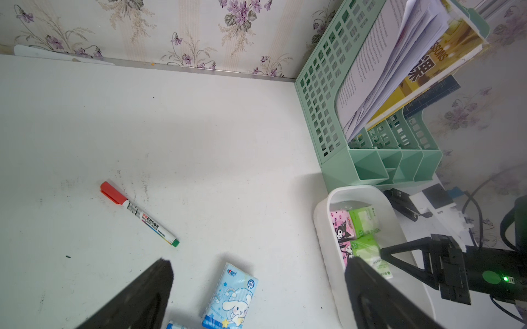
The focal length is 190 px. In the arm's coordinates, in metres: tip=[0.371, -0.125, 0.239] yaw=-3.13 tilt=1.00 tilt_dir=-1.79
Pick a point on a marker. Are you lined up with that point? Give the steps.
Marker: pixel (139, 213)
Spot straight below the gripper: (211, 267)
Error right in the picture ≈ -0.116 m
Error up in the picture ≈ 0.068 m
Picture right, in the arm's axes = (cos(yaw), sin(yaw)) = (cos(-3.13), sin(-3.13)) = (-1.000, -0.012)
Picture up, in the arm's axes = (-sin(yaw), cos(yaw)) = (0.012, -1.000)
Move = error right × picture right + error up × picture up = -0.116 × (-1.000, -0.012) + 0.068 × (0.012, -1.000) = (0.117, -0.067) m
Goal = tip + move = (0.371, -0.125) + (0.117, -0.067) = (0.488, -0.192) m
Distance to move = √(0.117² + (-0.067)²) = 0.135 m
Lined up (within 0.02 m)? 0.135 ≥ 0.02, so no
